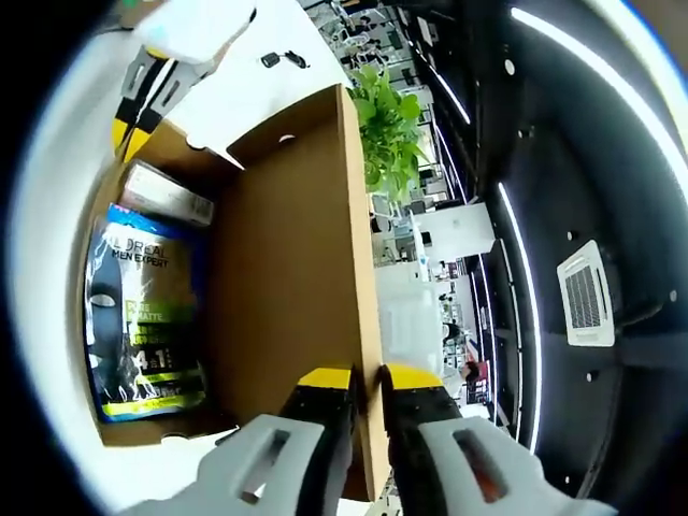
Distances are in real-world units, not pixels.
Length of the straight line joining the point at (548,209) and the point at (304,123)? Round it. -> Roughly 124 inches.
If you measured straight from the point at (333,94) to the point at (533,235) with a ruler, what would you get? Round it. -> It's about 140 inches.
Depth estimate for the point at (466,196), please. Round it. -> I'd estimate 189 inches.
What is the direct line distance between the point at (466,196) and the point at (233,400)? Round it. -> About 220 inches.
Which of these is closer to the viewer: the point at (233,400) or the point at (533,235)? -> The point at (233,400), it seems.
At what distance from the camera does the point at (248,247) appear? Round it. -> Looks like 8 inches.
